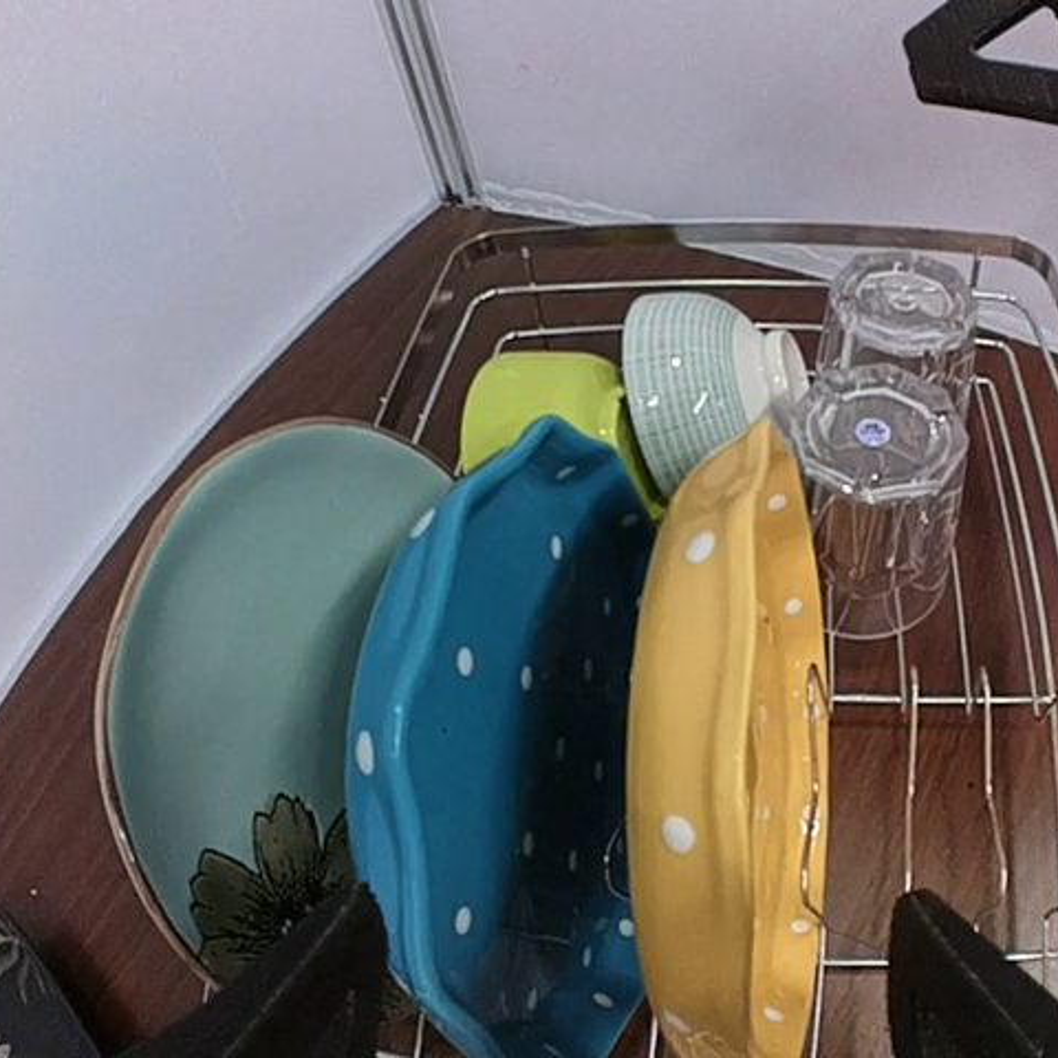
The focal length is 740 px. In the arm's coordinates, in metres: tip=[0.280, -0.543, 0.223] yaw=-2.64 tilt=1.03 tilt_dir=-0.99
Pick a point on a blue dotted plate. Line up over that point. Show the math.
Blue dotted plate: at (488, 728)
Spot straight below the gripper: (661, 953)
Error right in the picture ≈ -0.046 m
Error up in the picture ≈ 0.056 m
Picture right, in the arm's axes = (cos(yaw), sin(yaw)) = (cos(-2.64), sin(-2.64)) = (-0.877, -0.481)
Picture up, in the arm's axes = (-sin(yaw), cos(yaw)) = (0.481, -0.877)
Move = error right * picture right + error up * picture up = -0.046 * (-0.877, -0.481) + 0.056 * (0.481, -0.877) = (0.067, -0.027) m
New position = tip + move = (0.280, -0.543) + (0.067, -0.027) = (0.347, -0.570) m
Distance to move = sqrt(0.067^2 + (-0.027)^2) = 0.072 m
Lined up before moving (within 0.02 m)? 0.072 >= 0.02, so no
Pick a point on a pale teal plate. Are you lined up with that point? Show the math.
Pale teal plate: at (252, 585)
Spot straight below the gripper: (661, 953)
Error right in the picture ≈ -0.116 m
Error up in the picture ≈ 0.092 m
Picture right, in the arm's axes = (cos(yaw), sin(yaw)) = (cos(-2.64), sin(-2.64)) = (-0.877, -0.481)
Picture up, in the arm's axes = (-sin(yaw), cos(yaw)) = (0.481, -0.877)
Move = error right * picture right + error up * picture up = -0.116 * (-0.877, -0.481) + 0.092 * (0.481, -0.877) = (0.146, -0.025) m
New position = tip + move = (0.280, -0.543) + (0.146, -0.025) = (0.426, -0.568) m
Distance to move = sqrt(0.146^2 + (-0.025)^2) = 0.148 m
Lined up (within 0.02 m)? 0.148 >= 0.02, so no
